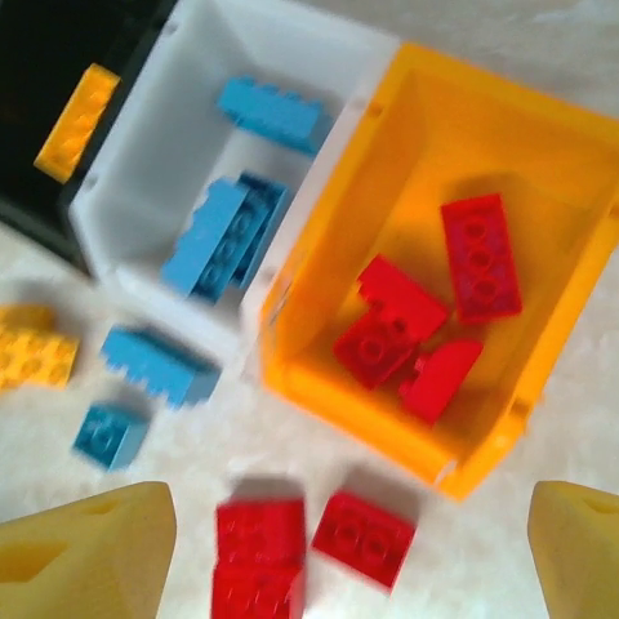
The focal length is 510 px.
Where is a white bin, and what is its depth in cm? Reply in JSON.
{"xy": [194, 142], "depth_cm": 30.5}
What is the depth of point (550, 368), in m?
0.201
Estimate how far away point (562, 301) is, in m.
0.202
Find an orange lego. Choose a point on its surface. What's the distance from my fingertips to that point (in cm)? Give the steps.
Where the fingertips would meet: pixel (351, 506), depth ≈ 9.3 cm
Orange lego: pixel (78, 123), depth ≈ 29.6 cm
Ahead = object depth - fingertip depth = 29.6 - 9.3 = 20.3 cm
Right of the fingertips ≈ -16.0 cm
Down from the fingertips ≈ -14.8 cm
Straight-line distance = sqrt(ahead^2 + right^2 + down^2) = sqrt(20.3^2 + (-16.0)^2 + (-14.8)^2) = 29.8 cm
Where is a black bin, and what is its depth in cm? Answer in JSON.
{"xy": [0, 78], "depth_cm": 30.7}
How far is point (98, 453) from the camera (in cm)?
30.9
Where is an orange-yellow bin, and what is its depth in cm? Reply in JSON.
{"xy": [361, 413], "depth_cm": 25.1}
